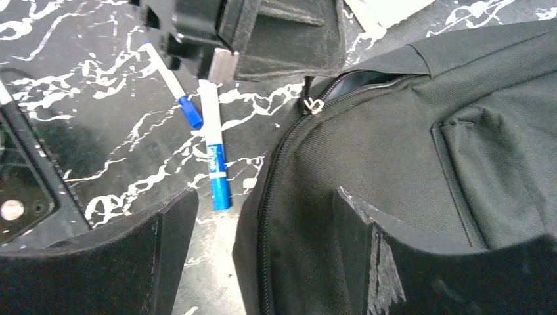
How far are you from the zipper seen at 263,211? Measure from the fingertips.
The Euclidean distance from the gripper fingertips to the zipper seen at 263,211 is 1.3 centimetres.
